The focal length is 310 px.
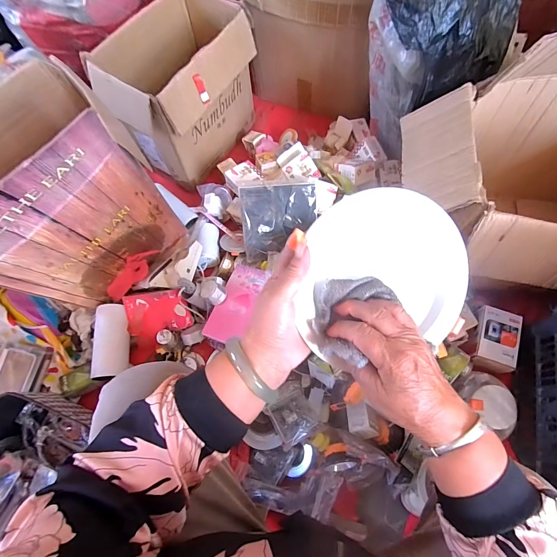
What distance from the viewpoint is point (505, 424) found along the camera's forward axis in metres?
0.651

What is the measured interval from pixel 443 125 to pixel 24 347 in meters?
1.116

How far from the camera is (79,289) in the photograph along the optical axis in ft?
2.279

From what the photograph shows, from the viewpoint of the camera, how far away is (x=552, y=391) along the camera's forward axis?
2.102ft

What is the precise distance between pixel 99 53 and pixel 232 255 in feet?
1.898

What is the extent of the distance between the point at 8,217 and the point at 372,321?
1.619 feet

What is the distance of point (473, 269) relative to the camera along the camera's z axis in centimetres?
64.0

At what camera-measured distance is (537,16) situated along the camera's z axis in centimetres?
97.1

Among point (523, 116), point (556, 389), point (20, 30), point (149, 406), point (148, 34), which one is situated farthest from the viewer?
point (20, 30)

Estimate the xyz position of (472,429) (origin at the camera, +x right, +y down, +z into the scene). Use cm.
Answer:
(16.6, 12.9, 24.6)

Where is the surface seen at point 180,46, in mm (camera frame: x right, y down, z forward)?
(-281, -669, 1015)

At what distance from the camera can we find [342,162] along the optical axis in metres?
0.921

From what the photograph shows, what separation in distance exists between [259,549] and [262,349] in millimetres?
166

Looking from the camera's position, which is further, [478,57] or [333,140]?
[333,140]

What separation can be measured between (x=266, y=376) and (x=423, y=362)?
0.140 metres

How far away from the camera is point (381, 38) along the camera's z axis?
704mm

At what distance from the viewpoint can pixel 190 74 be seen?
0.803m

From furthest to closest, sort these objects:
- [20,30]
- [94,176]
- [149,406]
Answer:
1. [20,30]
2. [94,176]
3. [149,406]

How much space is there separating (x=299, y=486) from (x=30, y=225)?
2.335 ft

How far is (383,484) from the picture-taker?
68.1 centimetres

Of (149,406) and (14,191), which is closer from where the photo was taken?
(149,406)

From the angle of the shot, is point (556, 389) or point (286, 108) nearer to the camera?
point (556, 389)

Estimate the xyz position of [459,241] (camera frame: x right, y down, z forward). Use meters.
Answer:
(0.184, -0.036, 0.312)
